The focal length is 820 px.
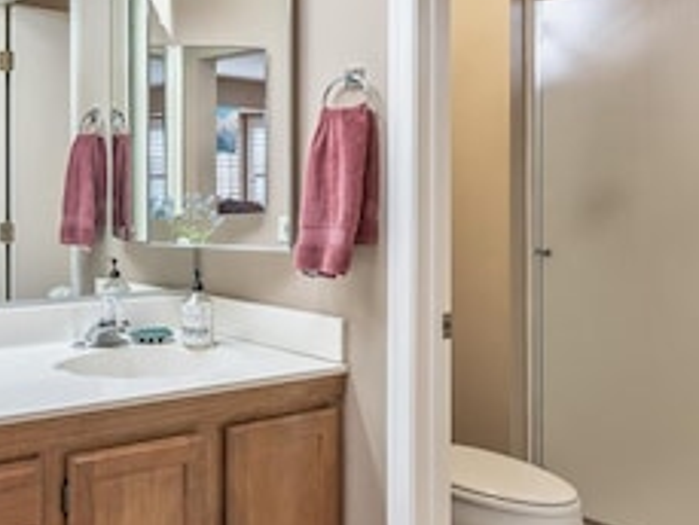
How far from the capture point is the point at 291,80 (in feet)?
7.08

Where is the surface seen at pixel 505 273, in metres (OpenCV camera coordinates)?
(0.49, 0.02, 3.16)

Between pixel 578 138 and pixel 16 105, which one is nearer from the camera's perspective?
pixel 16 105

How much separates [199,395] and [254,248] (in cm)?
58

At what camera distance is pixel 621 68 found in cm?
309

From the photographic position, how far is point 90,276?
7.41 ft

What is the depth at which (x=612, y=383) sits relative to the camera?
3148mm

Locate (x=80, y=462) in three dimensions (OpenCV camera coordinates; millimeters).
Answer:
(-531, 396, 1579)

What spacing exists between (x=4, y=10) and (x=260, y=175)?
0.83m

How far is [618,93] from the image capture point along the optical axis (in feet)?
10.2

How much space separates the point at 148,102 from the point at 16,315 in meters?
0.72

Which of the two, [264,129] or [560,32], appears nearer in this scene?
[264,129]

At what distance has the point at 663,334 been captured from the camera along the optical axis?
3.07 meters

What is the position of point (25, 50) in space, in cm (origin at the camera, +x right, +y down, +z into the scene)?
(-86, -57, 203)

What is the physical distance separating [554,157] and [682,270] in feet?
1.79

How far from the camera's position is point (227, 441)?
186 centimetres

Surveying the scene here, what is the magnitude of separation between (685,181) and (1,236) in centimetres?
217

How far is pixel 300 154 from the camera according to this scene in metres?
2.19

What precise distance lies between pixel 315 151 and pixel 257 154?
295 mm

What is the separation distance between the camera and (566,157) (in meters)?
3.22

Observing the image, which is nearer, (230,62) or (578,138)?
(230,62)
